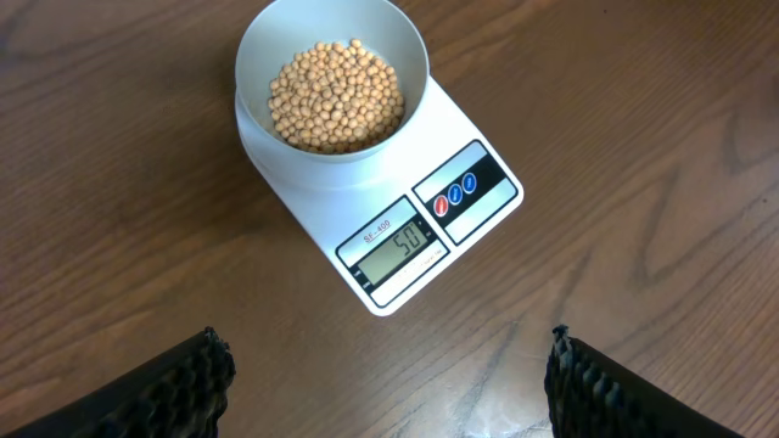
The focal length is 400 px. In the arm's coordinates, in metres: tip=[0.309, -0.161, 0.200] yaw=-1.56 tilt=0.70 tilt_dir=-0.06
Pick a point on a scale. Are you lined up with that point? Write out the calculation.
Scale: at (396, 205)
Going straight down, the gripper lands at: (373, 329)
Error right in the image ≈ 0.014 m
Error up in the image ≈ 0.091 m
Image right, in the arm's axes = (cos(yaw), sin(yaw)) = (cos(-1.56), sin(-1.56)) = (0.011, -1.000)
Image up, in the arm's axes = (-sin(yaw), cos(yaw)) = (1.000, 0.011)
Move = error right × image right + error up × image up = 0.014 × (0.011, -1.000) + 0.091 × (1.000, 0.011) = (0.091, -0.013) m
New position = tip + move = (0.309, -0.161) + (0.091, -0.013) = (0.400, -0.174) m
Length of the move = √(0.091² + (-0.013)²) = 0.092 m
Lined up (within 0.02 m)? 0.092 ≥ 0.02, so no
